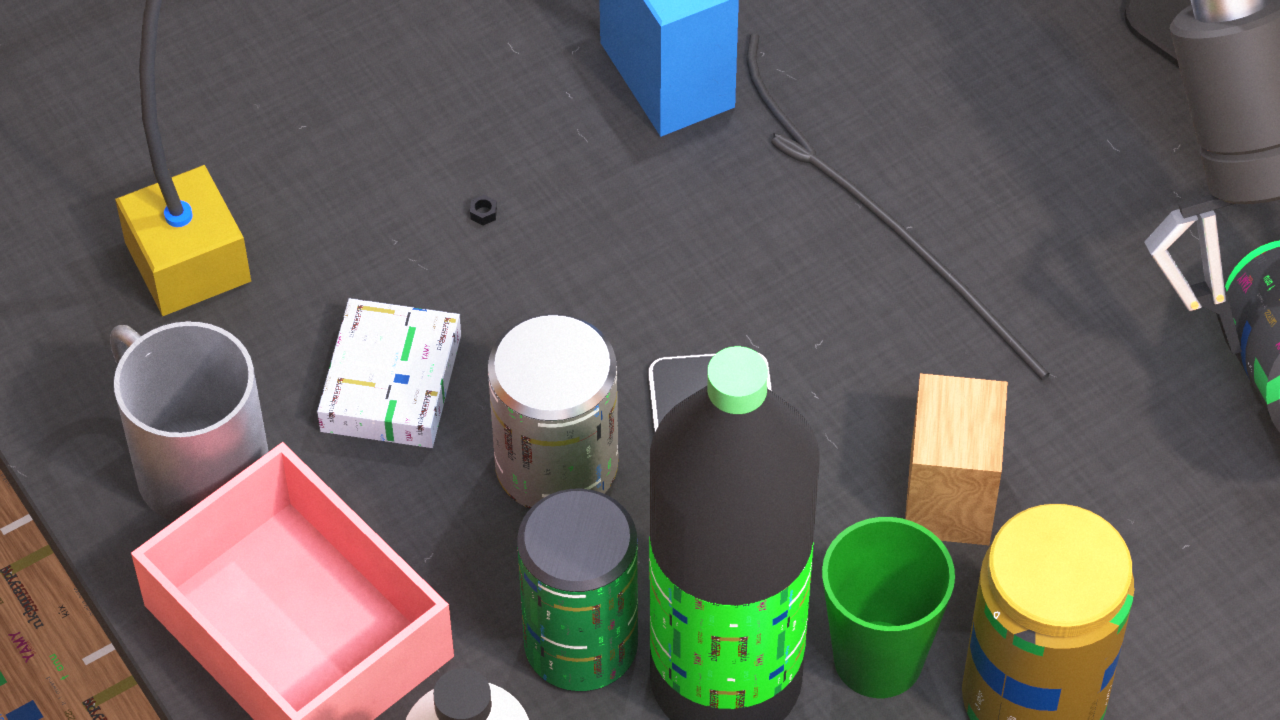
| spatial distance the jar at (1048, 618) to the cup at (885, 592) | 0.17 m. |
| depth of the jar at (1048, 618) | 1.71 m. |
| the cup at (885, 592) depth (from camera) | 1.86 m. |
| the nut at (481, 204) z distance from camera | 2.06 m. |
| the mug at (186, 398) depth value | 1.95 m. |
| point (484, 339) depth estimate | 2.00 m. |
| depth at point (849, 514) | 1.93 m. |
